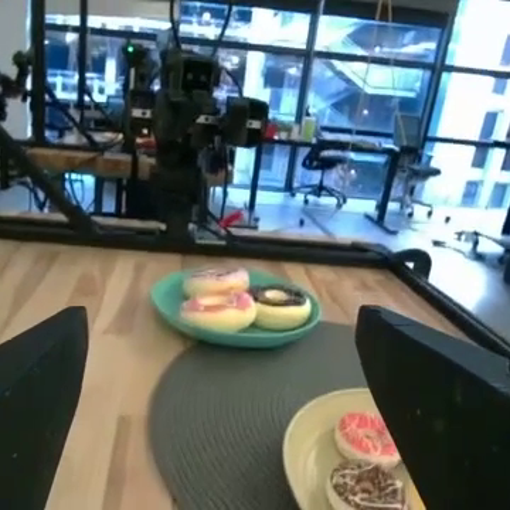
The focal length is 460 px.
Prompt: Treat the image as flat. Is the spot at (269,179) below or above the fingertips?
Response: Above.

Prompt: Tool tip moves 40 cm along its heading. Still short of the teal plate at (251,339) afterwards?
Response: No.

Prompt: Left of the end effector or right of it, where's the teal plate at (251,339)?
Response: Right.

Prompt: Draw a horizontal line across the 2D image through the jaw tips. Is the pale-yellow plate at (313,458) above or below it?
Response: Below.

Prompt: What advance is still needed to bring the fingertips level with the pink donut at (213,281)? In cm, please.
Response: 40.7 cm.

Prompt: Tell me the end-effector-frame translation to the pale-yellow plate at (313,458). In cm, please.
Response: Right 7.8 cm, down 19.9 cm, forward 16.2 cm.

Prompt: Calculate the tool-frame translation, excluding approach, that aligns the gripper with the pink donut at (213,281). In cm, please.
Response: Right 1.6 cm, down 17.0 cm.

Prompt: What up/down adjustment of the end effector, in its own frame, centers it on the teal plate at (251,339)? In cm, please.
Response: Down 18.6 cm.

